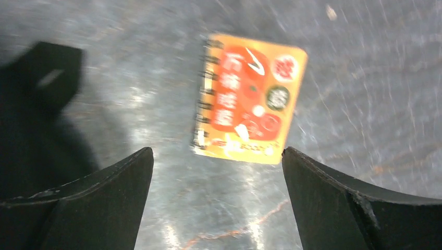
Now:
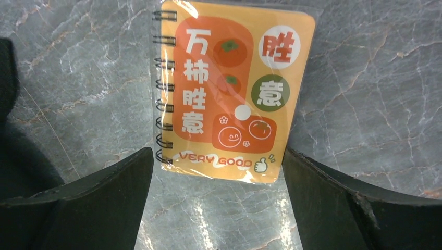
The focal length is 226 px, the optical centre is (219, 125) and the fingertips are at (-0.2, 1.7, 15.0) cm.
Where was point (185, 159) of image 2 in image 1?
[215, 145]
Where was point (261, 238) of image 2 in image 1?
[262, 211]
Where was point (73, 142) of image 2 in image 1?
[116, 132]
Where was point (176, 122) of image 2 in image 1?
[212, 117]
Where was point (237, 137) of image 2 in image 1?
[254, 129]
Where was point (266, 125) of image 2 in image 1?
[274, 120]
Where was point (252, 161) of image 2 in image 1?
[263, 147]
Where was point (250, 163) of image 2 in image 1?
[262, 148]
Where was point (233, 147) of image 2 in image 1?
[250, 136]
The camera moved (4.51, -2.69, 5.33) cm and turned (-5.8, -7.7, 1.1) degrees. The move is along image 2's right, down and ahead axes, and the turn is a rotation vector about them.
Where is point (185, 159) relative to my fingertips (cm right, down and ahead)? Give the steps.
Same point in image 1: (215, 145)
Lens distortion: small
Without the rotation = (215, 145) rotated by (5.8, 7.7, -1.1) degrees = (246, 122)
Parallax in x = 246 - 185 = 61 px
Pixels from centre = 246 - 219 = 27 px
Depth = (focal length · move right - pixels from centre · move ahead) / parallax = (226 · 4.51 - 27 · 5.33) / 61 = (1019.26 - 143.91) / 61 = 875.35 / 61 = 14.3 cm
Right of the camera = (x - centre x) · depth / focal length = (185 - 219) · 14.3 / 226 = -2.2 cm
Down from the camera = (y - centre y) · depth / focal length = (159 - 125) · 14.3 / 226 = 2.2 cm
Offset = (right, down, depth) - fingertips = (-2.2, 2.2, 14.3) - (-0.2, 1.7, 15.0) = (-2.0, 0.5, -0.7) cm
Is that point where the fingertips would close? maybe
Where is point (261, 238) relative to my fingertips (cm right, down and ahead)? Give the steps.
Same point in image 1: (262, 211)
Lens distortion: small
Without the rotation = (262, 211) rotated by (5.8, 7.7, -1.1) degrees = (294, 187)
Parallax in y = 187 - 238 = -51 px
Pixels from centre = 187 - 125 = 62 px
Depth = (focal length · move down - pixels from centre · move ahead) / parallax = (226 · (-2.69) - 62 · 5.33) / (-51) = (-607.94 - 330.46) / (-51) = -938.4 / (-51) = 18.4 cm
Right of the camera = (x - centre x) · depth / focal length = (261 - 219) · 18.4 / 226 = 3.4 cm
Down from the camera = (y - centre y) · depth / focal length = (238 - 125) · 18.4 / 226 = 9.2 cm
Offset = (right, down, depth) - fingertips = (3.4, 9.2, 18.4) - (-0.2, 1.7, 15.0) = (3.6, 7.5, 3.4) cm
Is that point where the fingertips would close? no
